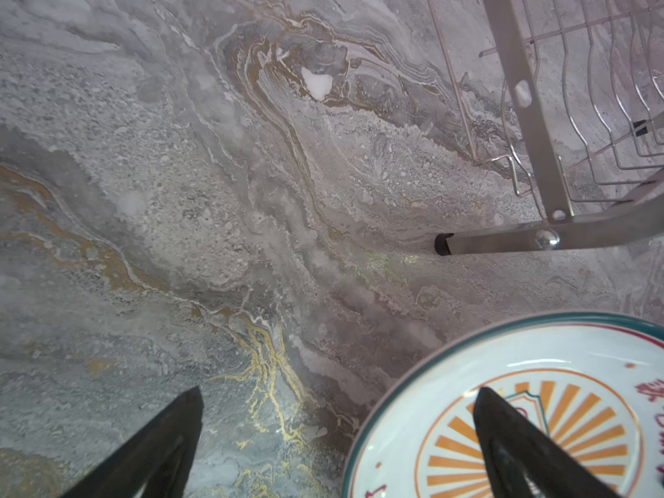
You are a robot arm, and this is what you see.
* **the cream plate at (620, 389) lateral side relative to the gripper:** right
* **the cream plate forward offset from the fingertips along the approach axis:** 3.0 cm
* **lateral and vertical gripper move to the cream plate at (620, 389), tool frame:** 14.0 cm right; 3.5 cm down
